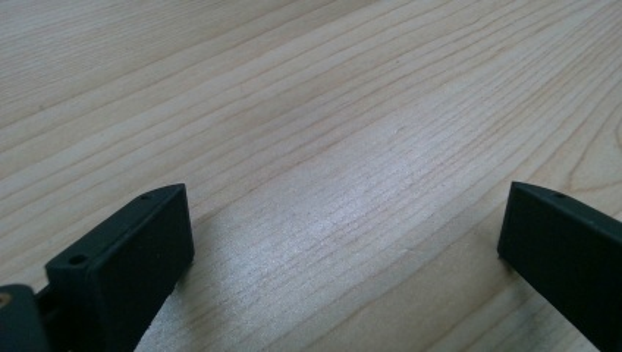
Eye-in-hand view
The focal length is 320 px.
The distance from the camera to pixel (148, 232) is 0.070m.
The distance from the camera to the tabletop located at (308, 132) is 0.127m.
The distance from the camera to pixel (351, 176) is 0.119m.
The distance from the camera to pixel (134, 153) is 0.123m.
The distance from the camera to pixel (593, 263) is 0.063m.
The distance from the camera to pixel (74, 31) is 0.153m.
